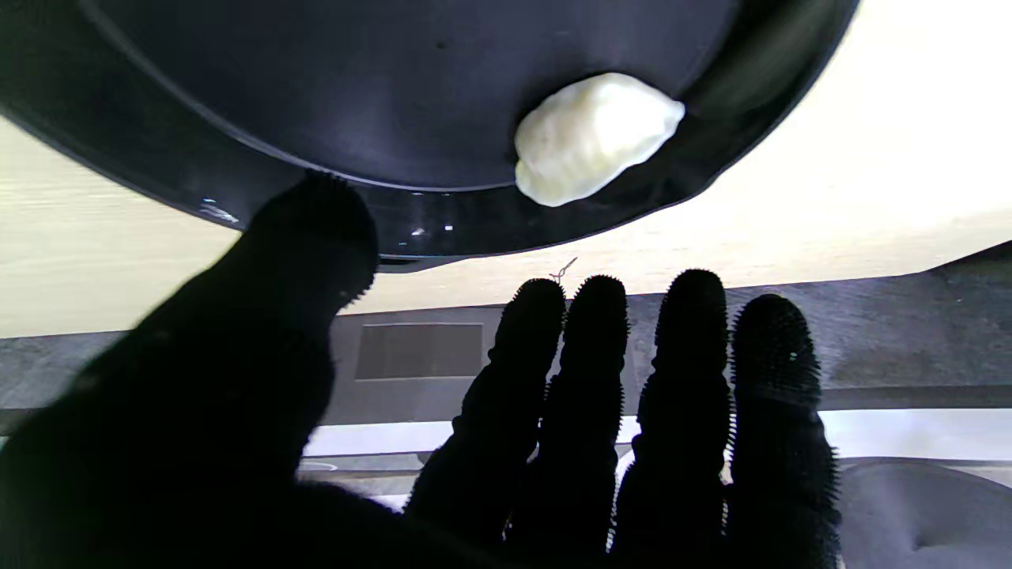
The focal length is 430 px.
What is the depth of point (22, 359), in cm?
39.2
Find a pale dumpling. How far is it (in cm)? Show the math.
Pixel: (598, 127)
Edges: (516, 179), (657, 90)
Size in the image = √((657 − 516)² + (179 − 90)²) = 167 px
Actual size ≈ 6.3 cm
Distance = focal length × actual size / size in the image = 430 × 6.3 / 167 = 16.2 cm
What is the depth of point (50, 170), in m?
0.177
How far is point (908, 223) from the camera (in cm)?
32.5
